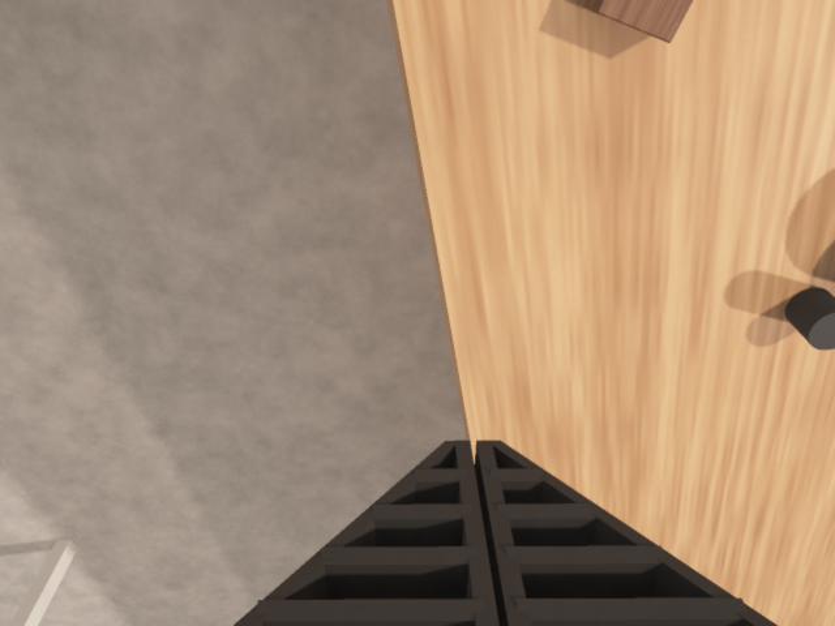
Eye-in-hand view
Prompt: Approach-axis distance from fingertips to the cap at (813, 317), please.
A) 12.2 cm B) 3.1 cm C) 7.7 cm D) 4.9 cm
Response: A

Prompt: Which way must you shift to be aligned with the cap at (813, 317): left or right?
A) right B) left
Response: A

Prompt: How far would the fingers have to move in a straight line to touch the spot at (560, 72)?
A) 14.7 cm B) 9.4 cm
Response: A

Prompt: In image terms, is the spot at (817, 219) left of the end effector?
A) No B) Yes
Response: A

